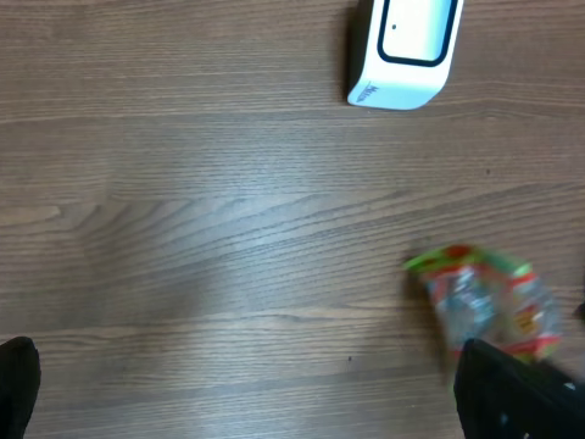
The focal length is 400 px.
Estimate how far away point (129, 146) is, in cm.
41.0
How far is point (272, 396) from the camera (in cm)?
41.3
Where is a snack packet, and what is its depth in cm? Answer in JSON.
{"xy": [490, 298], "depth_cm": 35.1}
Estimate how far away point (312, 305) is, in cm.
42.3
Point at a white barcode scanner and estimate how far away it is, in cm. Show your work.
Location: (404, 32)
Opposite edges: (351, 49), (451, 56)
Size in pixels = sqrt((451 - 351)^2 + (56 - 49)^2) = 100 px
Physical size: about 9.7 cm
Depth = focal length * physical size / size in pixels = 400 * 9.7 / 100 = 38.8 cm
